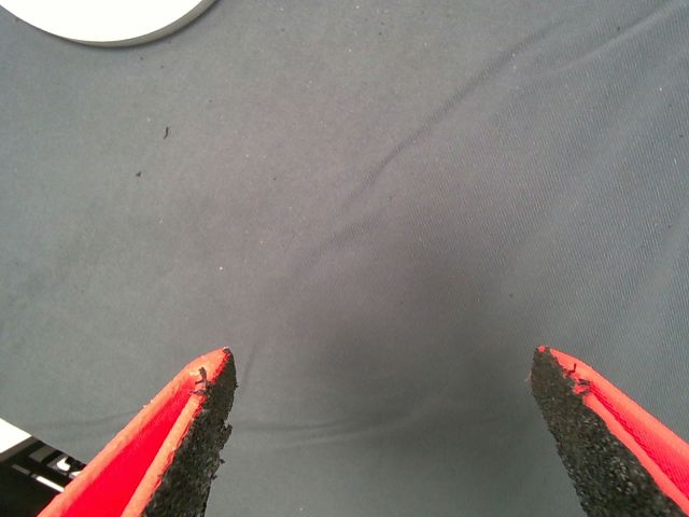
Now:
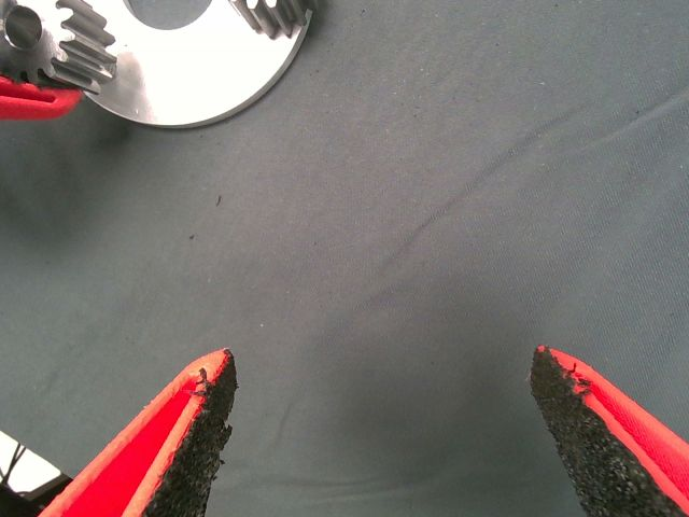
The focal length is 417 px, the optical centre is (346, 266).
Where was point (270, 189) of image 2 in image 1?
[223, 118]
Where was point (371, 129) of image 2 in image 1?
[332, 49]
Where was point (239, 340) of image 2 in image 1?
[198, 285]
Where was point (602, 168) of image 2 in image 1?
[578, 91]
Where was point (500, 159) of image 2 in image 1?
[471, 82]
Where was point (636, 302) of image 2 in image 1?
[608, 234]
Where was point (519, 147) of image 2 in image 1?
[492, 68]
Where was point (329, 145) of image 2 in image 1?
[287, 68]
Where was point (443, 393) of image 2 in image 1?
[412, 333]
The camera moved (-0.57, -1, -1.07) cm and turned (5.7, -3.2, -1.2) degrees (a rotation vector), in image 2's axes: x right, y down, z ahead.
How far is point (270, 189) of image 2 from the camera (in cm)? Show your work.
In image 1: (223, 118)
Lens distortion: small
With the camera's turn undone = (223, 118) rotated by (-5.7, 3.2, 1.2) degrees = (254, 163)
Parallax in y = 163 - 189 = -26 px
Pixels from centre = 163 - 266 = -103 px
Depth = (focal length * move down - pixels from centre * move ahead) / parallax = (417 * (-1) - (-103) * (-1.07)) / (-26) = (-417 - 110.21) / (-26) = -527.21 / (-26) = 20.3 cm
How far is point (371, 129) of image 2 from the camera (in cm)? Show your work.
In image 1: (332, 49)
Lens distortion: small
With the camera's turn undone = (332, 49) rotated by (-5.7, 3.2, 1.2) degrees = (359, 99)
Parallax in y = 99 - 129 = -30 px
Pixels from centre = 99 - 266 = -167 px
Depth = (focal length * move down - pixels from centre * move ahead) / parallax = (417 * (-1) - (-167) * (-1.07)) / (-30) = (-417 - 178.69) / (-30) = -595.69 / (-30) = 19.9 cm
